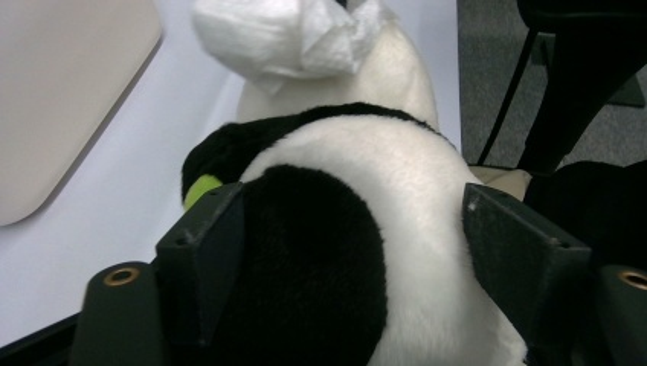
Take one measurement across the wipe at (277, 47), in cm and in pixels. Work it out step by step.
Actual size ≈ 6.8 cm
Edges: (203, 47), (371, 47)
Size in the image = 371 - 203 = 168 px
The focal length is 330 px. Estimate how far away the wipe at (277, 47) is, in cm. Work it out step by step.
Depth = focal length * actual size / size in the image = 330 * 6.8 / 168 = 13.4 cm
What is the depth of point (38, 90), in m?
0.222
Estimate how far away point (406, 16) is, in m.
0.345
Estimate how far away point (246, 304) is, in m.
0.085
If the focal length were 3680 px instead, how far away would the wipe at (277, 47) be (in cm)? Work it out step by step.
Depth = focal length * actual size / size in the image = 3680 * 6.8 / 168 = 149.0 cm
